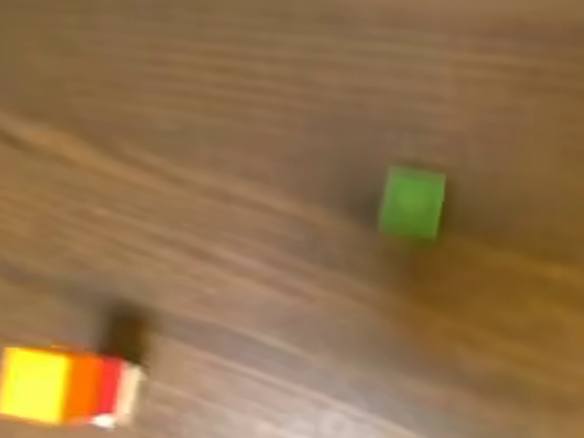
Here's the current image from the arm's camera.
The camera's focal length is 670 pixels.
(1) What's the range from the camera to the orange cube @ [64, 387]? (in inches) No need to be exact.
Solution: 11
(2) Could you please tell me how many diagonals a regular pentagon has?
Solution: Five diagonals
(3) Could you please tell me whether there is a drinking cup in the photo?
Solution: No, there isn't.
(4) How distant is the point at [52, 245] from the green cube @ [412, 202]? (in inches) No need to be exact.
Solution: 8
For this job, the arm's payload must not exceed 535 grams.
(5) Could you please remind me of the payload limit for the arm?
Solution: 535 grams
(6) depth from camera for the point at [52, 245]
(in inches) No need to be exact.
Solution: 15
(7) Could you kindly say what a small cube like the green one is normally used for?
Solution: Stacking and building
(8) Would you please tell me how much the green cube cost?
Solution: I'm sorry, but the photo can't tell me what the green cube cost.
